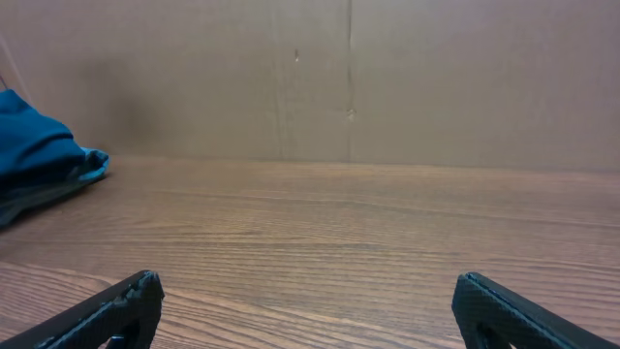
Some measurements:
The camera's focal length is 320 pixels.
Q: depth of the spot at (205, 43)
Reply in plain English.
A: Close to 0.623 metres.
Q: If I drew a straight line from the brown cardboard wall located at (350, 79) to the spot at (353, 28), how long would it be? Reply in plain English.
A: My estimate is 0.086 metres.
Q: How far is the spot at (357, 162) from where the picture was taken? Reply in plain English.
A: 0.642 metres or so.
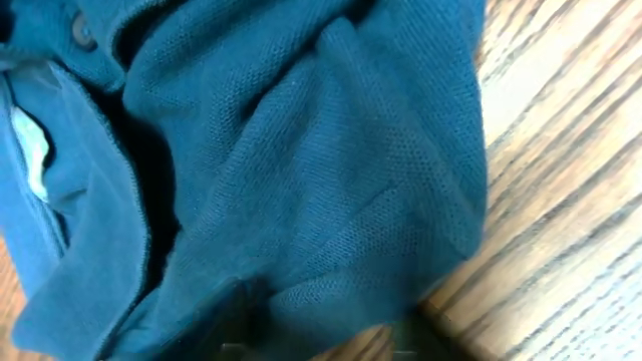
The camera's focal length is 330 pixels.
Q: depth of the collar button located at (81, 31)
Reply in plain English.
A: Close to 0.110 metres.
Q: If I drew a straight line from the collar button located at (81, 31) to the spot at (623, 304), how long would it be? Reply in plain English.
A: My estimate is 0.180 metres.
Q: How far is the spot at (297, 109) from where the picture was taken? Reply in plain English.
A: 0.084 metres or so.
